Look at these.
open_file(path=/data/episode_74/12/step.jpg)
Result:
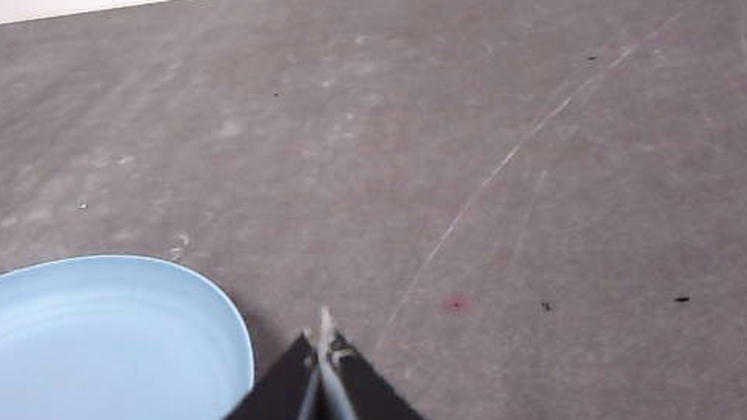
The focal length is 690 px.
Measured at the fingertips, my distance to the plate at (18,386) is 22 cm.
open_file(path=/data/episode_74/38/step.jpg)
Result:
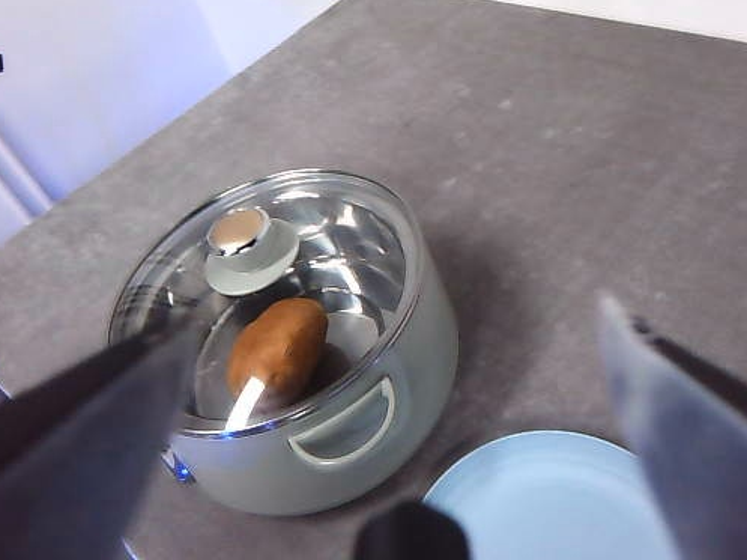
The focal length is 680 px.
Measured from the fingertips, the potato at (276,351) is 38 cm away.
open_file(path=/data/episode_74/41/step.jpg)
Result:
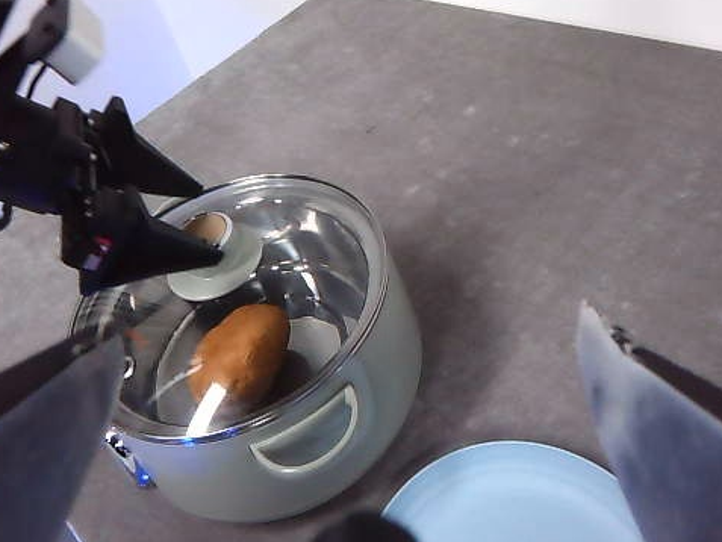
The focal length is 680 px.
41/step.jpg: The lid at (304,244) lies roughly 45 cm from the fingertips.
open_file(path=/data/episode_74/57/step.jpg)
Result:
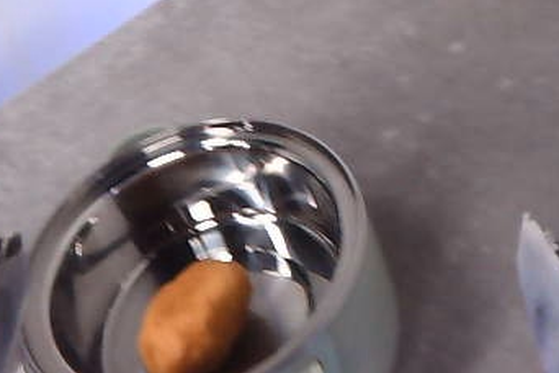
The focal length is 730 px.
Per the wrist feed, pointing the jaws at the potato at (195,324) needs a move down.
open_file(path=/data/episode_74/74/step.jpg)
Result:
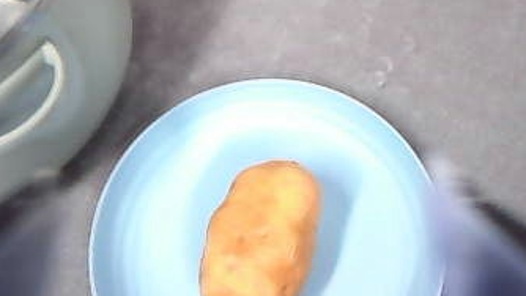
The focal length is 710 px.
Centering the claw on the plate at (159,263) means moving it 5 cm left and 19 cm down.
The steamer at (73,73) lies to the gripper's left.
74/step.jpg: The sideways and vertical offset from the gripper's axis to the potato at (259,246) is 1 cm right and 15 cm down.
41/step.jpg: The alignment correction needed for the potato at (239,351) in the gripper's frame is 8 cm left and 20 cm down.
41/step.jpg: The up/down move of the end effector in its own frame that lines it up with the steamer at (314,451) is 23 cm down.
